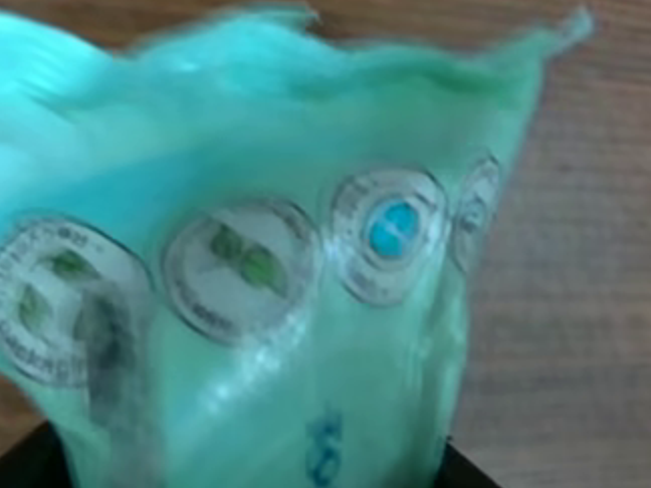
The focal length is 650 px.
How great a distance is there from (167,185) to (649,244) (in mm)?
102

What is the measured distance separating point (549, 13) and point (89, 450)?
0.10 meters

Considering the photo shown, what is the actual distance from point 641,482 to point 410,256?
0.316 ft

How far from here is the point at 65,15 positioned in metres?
0.09

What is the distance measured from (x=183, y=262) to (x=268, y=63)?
1.33 inches

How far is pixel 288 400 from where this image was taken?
3.04 inches

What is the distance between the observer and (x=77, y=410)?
7.3cm

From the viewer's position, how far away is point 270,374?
2.99 inches

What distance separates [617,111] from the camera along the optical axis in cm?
12.9

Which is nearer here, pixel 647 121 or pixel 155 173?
pixel 155 173

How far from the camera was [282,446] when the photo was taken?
0.254ft

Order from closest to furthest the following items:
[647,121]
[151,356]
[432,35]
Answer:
[151,356] < [432,35] < [647,121]

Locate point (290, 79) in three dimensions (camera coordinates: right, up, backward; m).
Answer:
(-0.005, 0.023, -0.091)

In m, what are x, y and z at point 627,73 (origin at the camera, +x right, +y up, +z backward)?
(0.056, 0.032, -0.128)

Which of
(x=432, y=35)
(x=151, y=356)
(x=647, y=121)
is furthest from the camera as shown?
(x=647, y=121)

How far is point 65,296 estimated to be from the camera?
7.2 centimetres

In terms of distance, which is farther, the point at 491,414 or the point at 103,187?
the point at 491,414

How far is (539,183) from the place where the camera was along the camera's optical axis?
0.12 meters

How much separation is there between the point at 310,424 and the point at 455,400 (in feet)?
0.17

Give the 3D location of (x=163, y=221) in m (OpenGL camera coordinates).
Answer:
(-0.019, 0.003, -0.076)

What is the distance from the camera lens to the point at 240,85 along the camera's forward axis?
8.8cm

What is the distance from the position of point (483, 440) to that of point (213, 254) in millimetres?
78

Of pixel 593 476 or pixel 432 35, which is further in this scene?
pixel 593 476
